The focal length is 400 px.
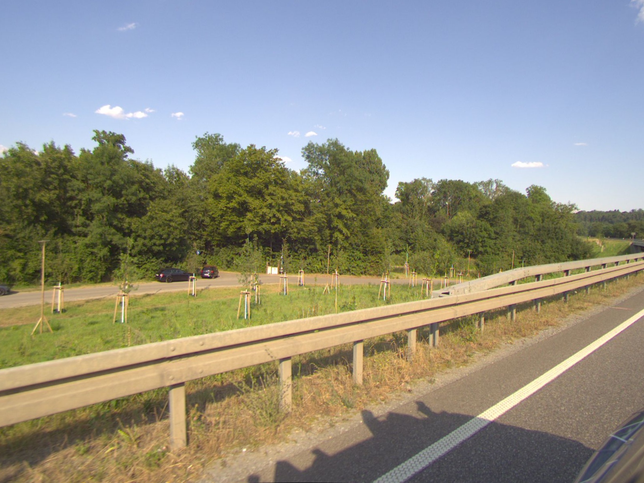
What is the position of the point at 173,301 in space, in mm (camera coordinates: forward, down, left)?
(33338, 4895, 12612)

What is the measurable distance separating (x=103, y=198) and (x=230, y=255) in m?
22.4

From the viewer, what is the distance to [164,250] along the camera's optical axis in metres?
45.3

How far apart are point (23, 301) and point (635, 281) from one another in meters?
37.1

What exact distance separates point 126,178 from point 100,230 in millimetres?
6214

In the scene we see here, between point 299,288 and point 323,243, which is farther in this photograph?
point 323,243

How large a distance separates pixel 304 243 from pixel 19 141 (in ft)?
112

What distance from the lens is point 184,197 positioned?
189 ft

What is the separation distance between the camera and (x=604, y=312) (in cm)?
834

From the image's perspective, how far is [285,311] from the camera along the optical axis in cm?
2638

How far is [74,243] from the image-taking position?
3909 centimetres

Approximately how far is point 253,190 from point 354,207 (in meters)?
15.6

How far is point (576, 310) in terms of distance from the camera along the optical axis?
871 cm

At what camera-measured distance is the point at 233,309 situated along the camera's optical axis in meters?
26.9

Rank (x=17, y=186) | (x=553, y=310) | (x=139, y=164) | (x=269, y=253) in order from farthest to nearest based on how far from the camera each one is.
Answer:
(x=269, y=253)
(x=139, y=164)
(x=17, y=186)
(x=553, y=310)

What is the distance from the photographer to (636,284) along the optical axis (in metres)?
13.6

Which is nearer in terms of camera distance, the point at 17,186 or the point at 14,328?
the point at 14,328

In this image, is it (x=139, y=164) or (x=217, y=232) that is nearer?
(x=139, y=164)

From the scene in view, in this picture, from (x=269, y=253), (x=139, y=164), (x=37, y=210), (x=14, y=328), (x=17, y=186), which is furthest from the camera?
(x=269, y=253)

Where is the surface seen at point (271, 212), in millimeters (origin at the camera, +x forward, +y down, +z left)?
(51658, -3635, 6684)

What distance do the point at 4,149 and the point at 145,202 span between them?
14318 millimetres

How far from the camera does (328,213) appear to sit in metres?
58.0

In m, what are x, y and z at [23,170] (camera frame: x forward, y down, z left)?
(36.13, -6.39, 28.10)
